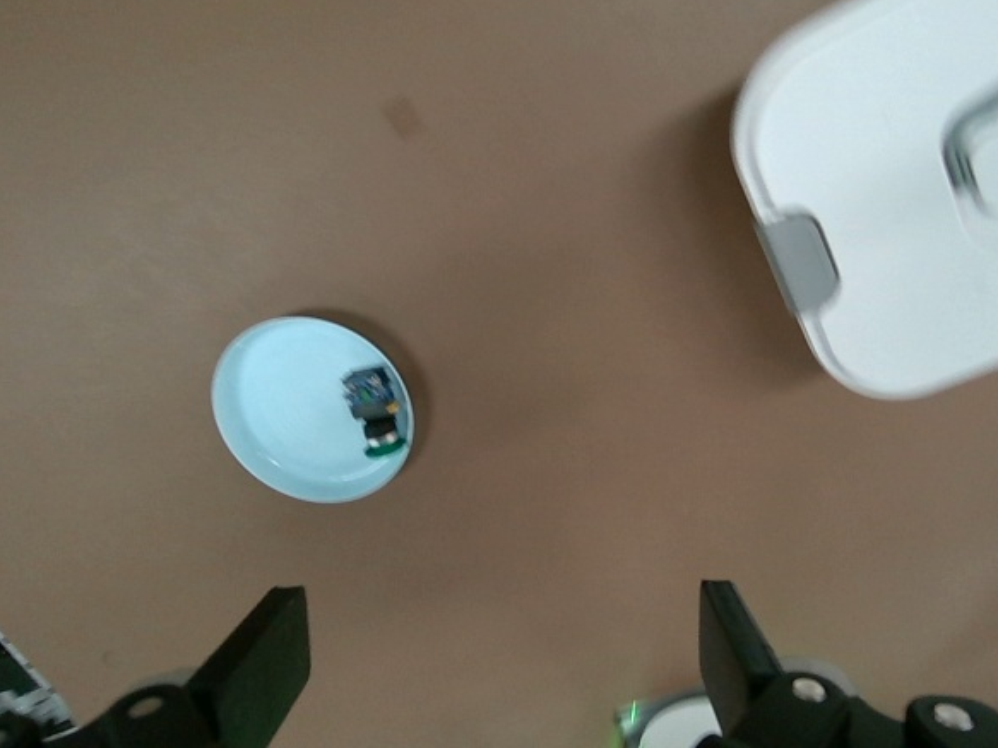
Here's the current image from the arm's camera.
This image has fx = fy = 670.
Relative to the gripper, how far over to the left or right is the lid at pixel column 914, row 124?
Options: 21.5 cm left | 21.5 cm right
21.5 cm right
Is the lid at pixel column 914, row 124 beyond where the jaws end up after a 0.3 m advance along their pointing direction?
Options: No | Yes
No
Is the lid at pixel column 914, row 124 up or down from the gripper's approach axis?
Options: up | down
up
